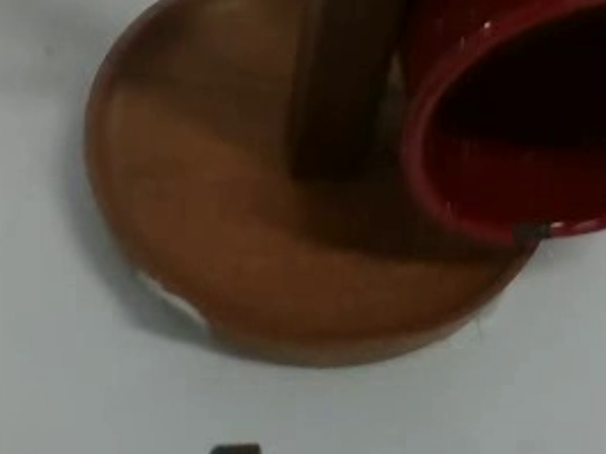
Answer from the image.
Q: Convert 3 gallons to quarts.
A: 12 quarts
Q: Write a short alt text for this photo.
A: A red mug beside an upright post on a round brown base, seen from above on a pale surface.
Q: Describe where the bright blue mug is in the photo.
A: The mug is red, not blue; it's at the upper right.
Q: Estimate the camera's range to the point at (561,365). Use cm. Reply in plain English.
A: The camera is separated from the point at (561,365) by 43.6 centimeters.
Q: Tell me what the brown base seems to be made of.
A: It seems to be made of wood.
